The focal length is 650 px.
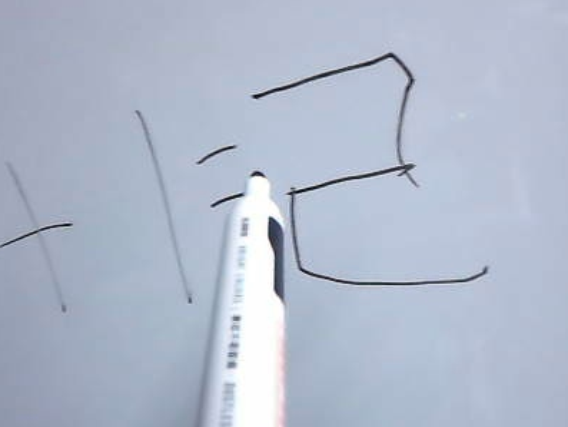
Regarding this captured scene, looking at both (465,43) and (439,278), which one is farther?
(439,278)

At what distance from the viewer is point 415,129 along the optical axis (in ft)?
1.151

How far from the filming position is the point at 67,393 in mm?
475

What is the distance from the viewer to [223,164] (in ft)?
1.261

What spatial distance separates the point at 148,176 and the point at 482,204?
19.7 cm

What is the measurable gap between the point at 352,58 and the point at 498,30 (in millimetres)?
73

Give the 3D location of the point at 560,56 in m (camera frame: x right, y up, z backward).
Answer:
(0.135, 0.076, -0.322)

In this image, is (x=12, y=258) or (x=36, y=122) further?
(x=12, y=258)

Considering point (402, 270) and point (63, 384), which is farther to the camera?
point (63, 384)

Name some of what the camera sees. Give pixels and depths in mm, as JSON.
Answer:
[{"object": "pen", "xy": [241, 389], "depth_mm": 107}, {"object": "problem", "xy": [76, 224], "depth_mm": 423}, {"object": "drawn answer", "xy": [368, 176], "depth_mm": 366}]

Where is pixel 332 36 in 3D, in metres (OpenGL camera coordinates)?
(0.025, 0.092, -0.346)

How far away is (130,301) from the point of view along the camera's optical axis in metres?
0.434

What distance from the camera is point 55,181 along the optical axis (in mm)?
416

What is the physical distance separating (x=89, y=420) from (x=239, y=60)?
29.0 centimetres

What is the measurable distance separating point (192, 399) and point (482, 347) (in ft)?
0.660

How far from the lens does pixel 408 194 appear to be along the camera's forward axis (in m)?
0.363

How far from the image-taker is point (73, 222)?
0.423m

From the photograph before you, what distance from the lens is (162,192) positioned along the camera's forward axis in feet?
1.314
